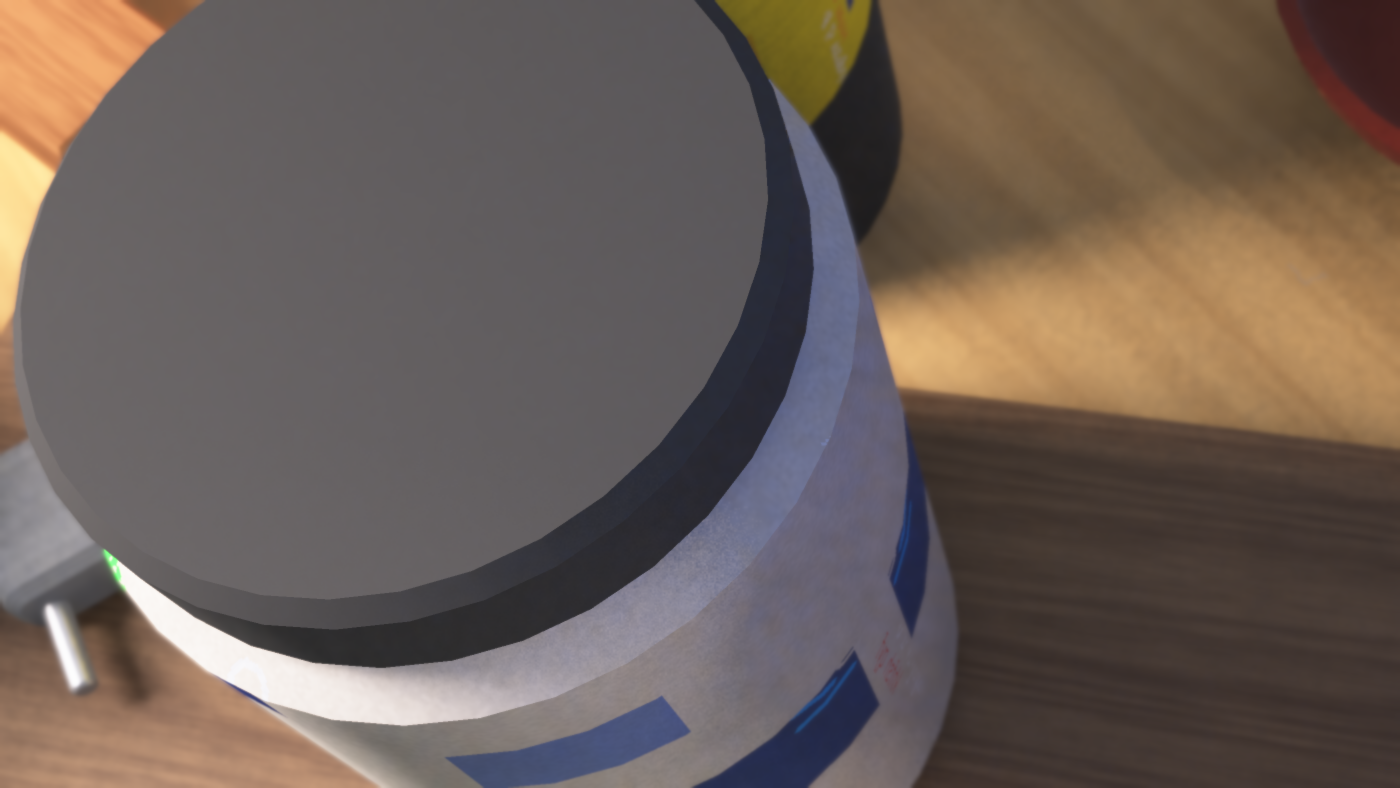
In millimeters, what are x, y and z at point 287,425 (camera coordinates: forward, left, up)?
(168, 37, -3)

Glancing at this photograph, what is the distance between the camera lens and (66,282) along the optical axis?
18.1 centimetres

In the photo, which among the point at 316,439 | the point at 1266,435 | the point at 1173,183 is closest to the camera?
the point at 316,439

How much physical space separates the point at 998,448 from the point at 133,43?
0.539 feet

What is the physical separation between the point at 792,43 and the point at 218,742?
5.57 inches

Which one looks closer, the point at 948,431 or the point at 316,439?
the point at 316,439

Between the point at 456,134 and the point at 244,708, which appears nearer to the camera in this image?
the point at 456,134

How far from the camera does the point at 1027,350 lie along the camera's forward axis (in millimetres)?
299

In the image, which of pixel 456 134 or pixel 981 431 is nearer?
pixel 456 134

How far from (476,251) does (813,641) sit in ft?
0.19

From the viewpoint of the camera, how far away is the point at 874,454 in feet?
0.65

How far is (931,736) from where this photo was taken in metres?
0.26

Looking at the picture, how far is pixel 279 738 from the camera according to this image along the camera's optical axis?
29.6 cm

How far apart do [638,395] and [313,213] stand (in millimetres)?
39

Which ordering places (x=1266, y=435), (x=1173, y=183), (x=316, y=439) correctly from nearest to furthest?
(x=316, y=439), (x=1266, y=435), (x=1173, y=183)

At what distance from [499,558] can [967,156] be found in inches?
7.03

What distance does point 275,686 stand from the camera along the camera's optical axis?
7.02 inches

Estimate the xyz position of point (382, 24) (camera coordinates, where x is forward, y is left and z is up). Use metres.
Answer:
(0.186, 0.031, 0.036)

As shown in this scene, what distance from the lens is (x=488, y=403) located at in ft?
0.54

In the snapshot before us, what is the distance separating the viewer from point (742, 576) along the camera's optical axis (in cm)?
17.5

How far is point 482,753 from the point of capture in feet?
0.60

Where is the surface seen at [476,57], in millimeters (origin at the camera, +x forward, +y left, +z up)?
(182, 22, 32)

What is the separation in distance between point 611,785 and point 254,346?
6.2cm
